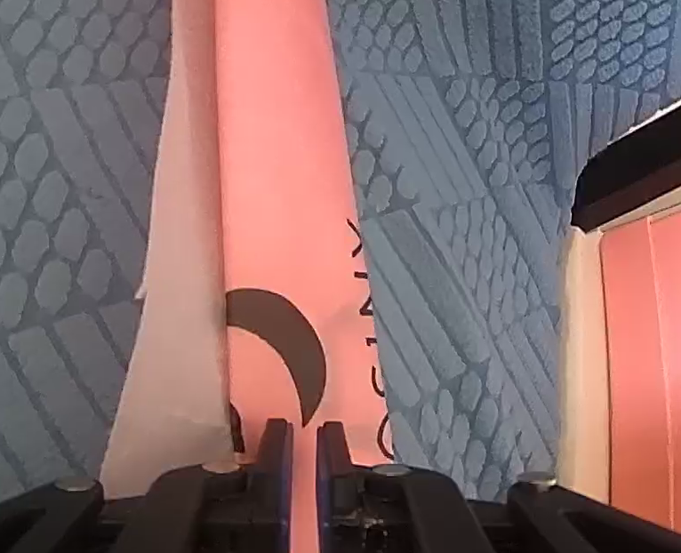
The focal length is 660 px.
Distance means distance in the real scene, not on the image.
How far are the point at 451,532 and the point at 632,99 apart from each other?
274 millimetres

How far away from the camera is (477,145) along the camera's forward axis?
1.000 ft

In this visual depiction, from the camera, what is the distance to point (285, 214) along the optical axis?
160 mm

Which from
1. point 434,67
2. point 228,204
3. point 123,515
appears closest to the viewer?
point 123,515

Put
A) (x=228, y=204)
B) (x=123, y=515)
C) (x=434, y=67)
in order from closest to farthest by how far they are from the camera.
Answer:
(x=123, y=515), (x=228, y=204), (x=434, y=67)

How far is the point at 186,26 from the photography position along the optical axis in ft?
0.580

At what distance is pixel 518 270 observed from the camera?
30.6cm

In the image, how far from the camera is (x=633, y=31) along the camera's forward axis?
10.58 inches

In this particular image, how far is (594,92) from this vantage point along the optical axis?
297 millimetres

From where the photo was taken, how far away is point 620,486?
0.302 meters

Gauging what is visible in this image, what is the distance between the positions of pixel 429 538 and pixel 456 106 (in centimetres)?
25.1

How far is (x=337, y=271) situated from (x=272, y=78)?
0.054 metres

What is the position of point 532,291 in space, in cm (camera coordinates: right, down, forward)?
(9.3, 0.7, 31.0)

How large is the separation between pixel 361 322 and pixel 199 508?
8.1 centimetres

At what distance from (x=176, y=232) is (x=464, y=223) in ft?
0.516

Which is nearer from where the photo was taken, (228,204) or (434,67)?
(228,204)

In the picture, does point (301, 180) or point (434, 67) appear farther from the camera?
point (434, 67)

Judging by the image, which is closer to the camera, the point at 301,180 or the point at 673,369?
the point at 301,180

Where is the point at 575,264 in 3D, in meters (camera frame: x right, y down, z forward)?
(0.134, -0.007, 0.360)

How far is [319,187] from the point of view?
0.166m

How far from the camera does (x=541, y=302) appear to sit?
31.4 centimetres

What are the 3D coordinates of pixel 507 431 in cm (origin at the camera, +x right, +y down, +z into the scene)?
(7.0, 6.4, 26.5)

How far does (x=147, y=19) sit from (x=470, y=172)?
0.171 metres
